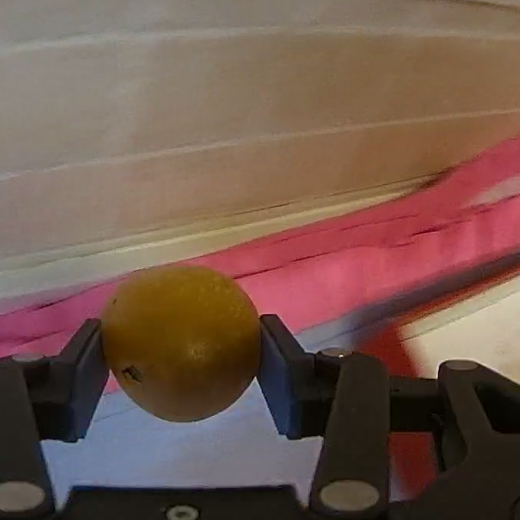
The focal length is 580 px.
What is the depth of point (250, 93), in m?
0.267
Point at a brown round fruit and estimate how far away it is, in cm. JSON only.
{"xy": [180, 329], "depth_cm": 12.7}
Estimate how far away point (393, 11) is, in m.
0.252
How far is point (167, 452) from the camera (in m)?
0.291
